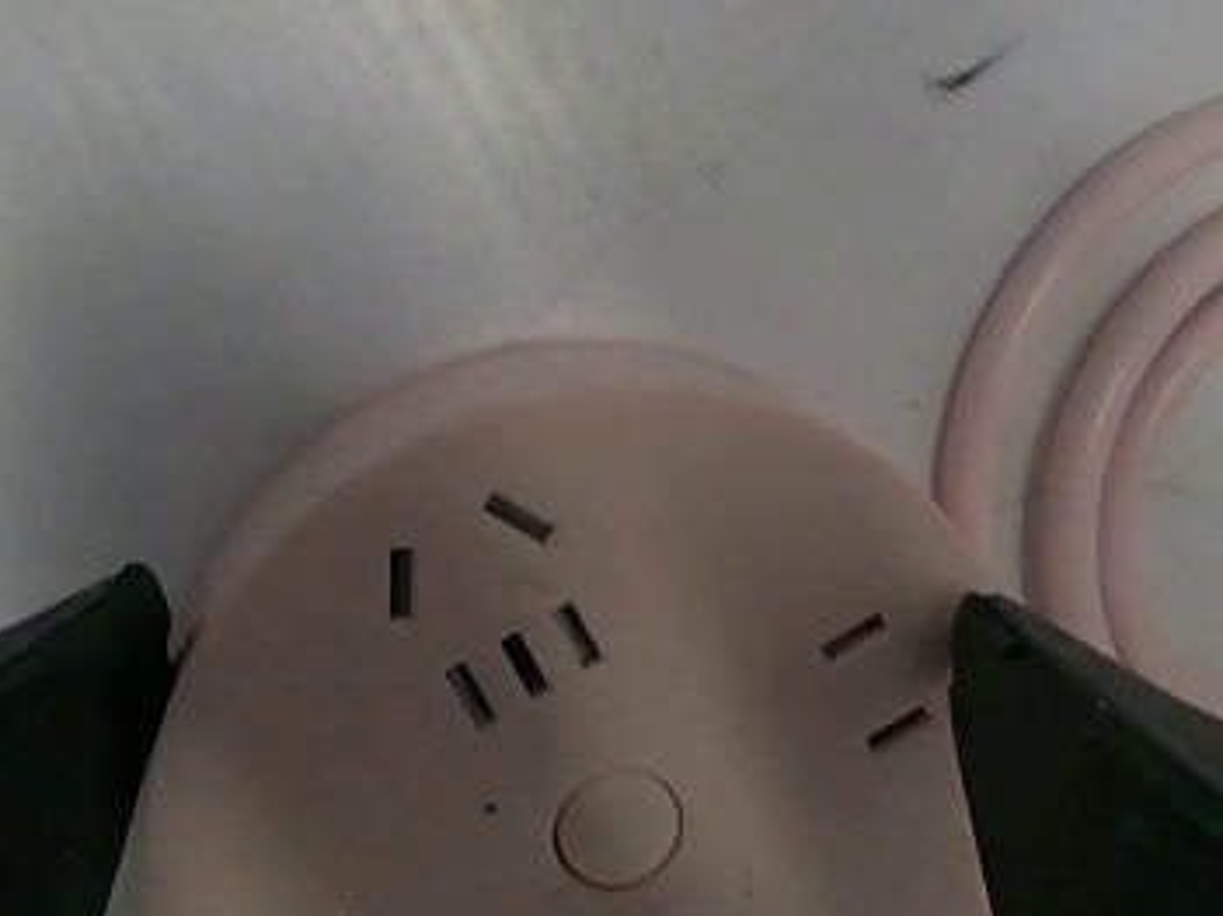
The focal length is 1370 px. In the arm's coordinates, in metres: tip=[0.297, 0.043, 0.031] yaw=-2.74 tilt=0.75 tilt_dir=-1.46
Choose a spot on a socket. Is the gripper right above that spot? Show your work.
Socket: pixel (569, 896)
Where the gripper would land: (554, 616)
Offset right in the picture ≈ -0.002 m
Offset up in the picture ≈ -0.025 m
Picture right, in the arm's axes = (cos(yaw), sin(yaw)) = (cos(-2.74), sin(-2.74)) = (-0.920, -0.391)
Picture up, in the arm's axes = (-sin(yaw), cos(yaw)) = (0.391, -0.920)
Move = offset right × picture right + offset up × picture up = -0.002 × (-0.920, -0.391) + (-0.025) × (0.391, -0.920) = (-0.008, 0.024) m
Goal = tip + move = (0.297, 0.043) + (-0.008, 0.024) = (0.289, 0.067) m
Distance to move = √((-0.008)² + 0.024²) = 0.025 m
Lined up (within 0.02 m)? 0.025 ≥ 0.02, so no
